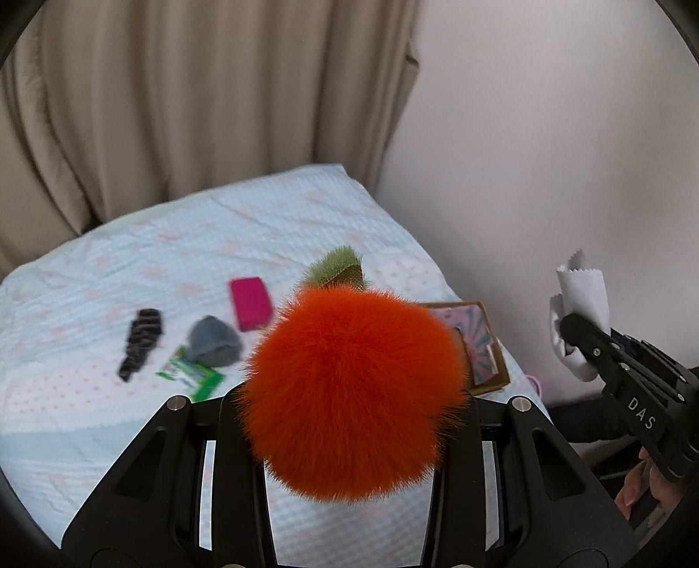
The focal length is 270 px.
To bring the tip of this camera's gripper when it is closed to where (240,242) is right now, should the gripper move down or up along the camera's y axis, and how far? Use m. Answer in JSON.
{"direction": "up", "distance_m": 0.103}

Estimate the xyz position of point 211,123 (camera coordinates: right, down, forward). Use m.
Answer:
(-0.404, -0.430, 0.620)

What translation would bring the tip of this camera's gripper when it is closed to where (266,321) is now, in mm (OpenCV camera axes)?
(-153, 56, 339)

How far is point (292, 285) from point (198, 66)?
0.62 meters

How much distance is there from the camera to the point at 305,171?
2.488 ft

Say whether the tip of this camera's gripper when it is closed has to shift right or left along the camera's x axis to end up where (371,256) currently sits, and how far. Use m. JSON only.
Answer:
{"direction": "right", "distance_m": 0.051}

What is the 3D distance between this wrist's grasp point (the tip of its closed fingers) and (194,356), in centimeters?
37.6

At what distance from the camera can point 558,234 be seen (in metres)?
0.46

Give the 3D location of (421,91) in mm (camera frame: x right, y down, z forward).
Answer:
(222, -562, 679)

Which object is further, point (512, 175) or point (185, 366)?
point (512, 175)

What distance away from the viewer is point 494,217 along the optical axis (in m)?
0.61

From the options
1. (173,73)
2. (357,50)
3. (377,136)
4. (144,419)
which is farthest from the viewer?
(377,136)

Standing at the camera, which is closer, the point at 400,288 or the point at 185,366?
the point at 185,366

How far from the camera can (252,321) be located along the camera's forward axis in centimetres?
45.9

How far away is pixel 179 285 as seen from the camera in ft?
1.64

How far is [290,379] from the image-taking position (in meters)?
0.06

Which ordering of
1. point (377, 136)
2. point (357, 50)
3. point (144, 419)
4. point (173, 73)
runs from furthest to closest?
point (377, 136) → point (357, 50) → point (173, 73) → point (144, 419)

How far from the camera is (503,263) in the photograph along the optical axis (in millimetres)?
617

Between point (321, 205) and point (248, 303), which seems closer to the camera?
point (248, 303)

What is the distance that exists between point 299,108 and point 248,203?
344 mm

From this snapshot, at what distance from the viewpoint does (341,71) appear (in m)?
0.67

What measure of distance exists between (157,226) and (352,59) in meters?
0.74

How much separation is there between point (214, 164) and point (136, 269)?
1.377ft

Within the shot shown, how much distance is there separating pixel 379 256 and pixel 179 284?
46.8 centimetres

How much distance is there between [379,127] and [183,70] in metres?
0.66

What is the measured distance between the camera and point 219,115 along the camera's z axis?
60.7cm

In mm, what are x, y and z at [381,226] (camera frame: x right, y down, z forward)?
(84, -123, 712)
